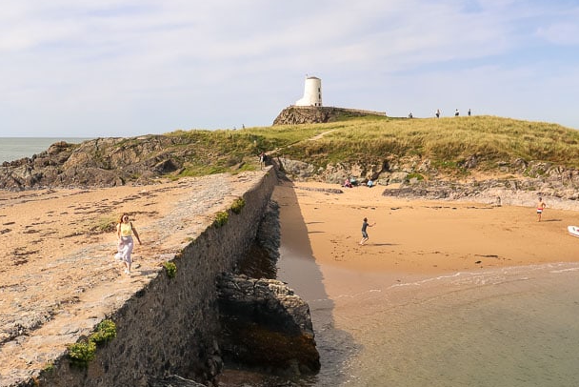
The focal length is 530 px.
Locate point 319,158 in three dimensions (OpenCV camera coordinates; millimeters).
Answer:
(2196, -2900, 46212)

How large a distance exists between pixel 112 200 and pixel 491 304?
2029 centimetres

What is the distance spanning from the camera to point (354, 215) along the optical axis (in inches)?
1170

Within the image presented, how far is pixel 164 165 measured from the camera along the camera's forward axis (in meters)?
43.5

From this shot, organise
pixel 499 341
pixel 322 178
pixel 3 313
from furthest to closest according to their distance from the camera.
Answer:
pixel 322 178 > pixel 499 341 > pixel 3 313

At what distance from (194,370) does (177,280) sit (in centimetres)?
187

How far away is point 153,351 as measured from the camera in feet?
28.6

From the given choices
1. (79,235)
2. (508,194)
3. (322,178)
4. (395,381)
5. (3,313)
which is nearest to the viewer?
(3,313)

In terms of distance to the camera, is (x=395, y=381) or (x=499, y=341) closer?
(x=395, y=381)

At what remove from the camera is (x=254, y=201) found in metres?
24.1

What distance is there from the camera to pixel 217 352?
38.9ft

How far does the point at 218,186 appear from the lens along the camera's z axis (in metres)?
27.9

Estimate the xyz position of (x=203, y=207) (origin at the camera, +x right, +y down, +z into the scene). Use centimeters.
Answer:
(-316, 51, 1872)

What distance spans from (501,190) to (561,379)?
25.7 metres

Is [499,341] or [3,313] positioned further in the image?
[499,341]

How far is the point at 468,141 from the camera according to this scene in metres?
45.6

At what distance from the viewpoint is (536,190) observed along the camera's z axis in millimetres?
36070

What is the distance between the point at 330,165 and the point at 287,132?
1147 centimetres

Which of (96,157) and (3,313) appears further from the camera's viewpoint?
(96,157)

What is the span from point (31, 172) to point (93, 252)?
1381 inches

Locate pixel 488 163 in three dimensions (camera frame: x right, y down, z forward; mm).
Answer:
(14254, -2160, 43125)

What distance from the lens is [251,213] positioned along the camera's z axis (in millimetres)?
22424

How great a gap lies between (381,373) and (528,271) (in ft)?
36.9
